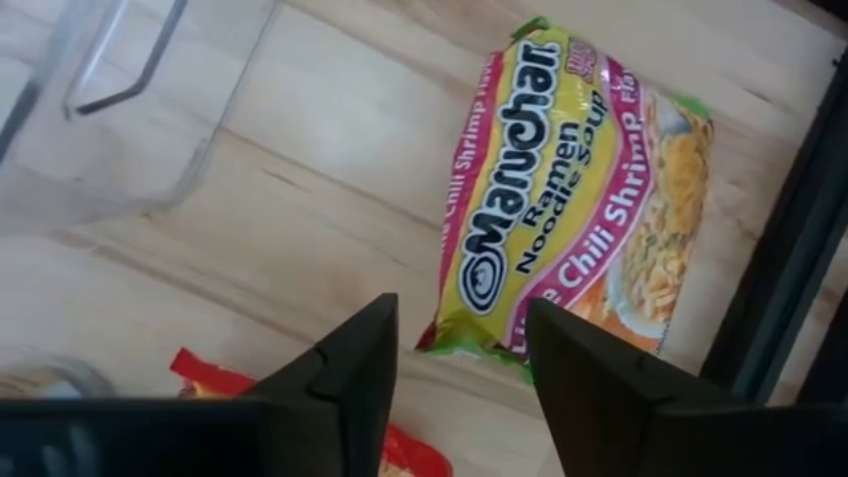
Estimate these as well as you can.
If you edit the photo so the ramen packet at pixel x=411, y=459 and the Maruchan noodle packet at pixel x=578, y=190 trade places, would the ramen packet at pixel x=411, y=459 then be on the left or right of the Maruchan noodle packet at pixel x=578, y=190?
a. right
b. left
a.
If this photo were printed on clear film and viewed from the front, would the ramen packet at pixel x=411, y=459 be on the right or left of the Maruchan noodle packet at pixel x=578, y=190?
a. left
b. right
a.
